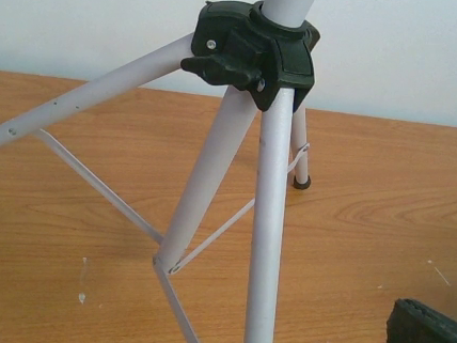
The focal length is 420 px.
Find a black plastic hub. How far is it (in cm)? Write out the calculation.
Pixel: (241, 49)
Opposite edges: (197, 28), (313, 79)
Apparent span = sqrt((313 - 197)^2 + (79 - 28)^2) = 127 px
True span ≈ 5.5 cm
Distance = focal length * true span / apparent span = 420 * 5.5 / 127 = 18.2 cm
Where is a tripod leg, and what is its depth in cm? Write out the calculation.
Pixel: (272, 171)
Opposite edges: (251, 257), (279, 259)
Apparent span = sqrt((279 - 251)^2 + (259 - 257)^2) = 28 px
True span ≈ 1.2 cm
Distance = focal length * true span / apparent span = 420 * 1.2 / 28 = 18.0 cm
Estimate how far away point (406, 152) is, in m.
0.614
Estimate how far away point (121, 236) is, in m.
0.384
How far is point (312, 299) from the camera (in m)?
0.395
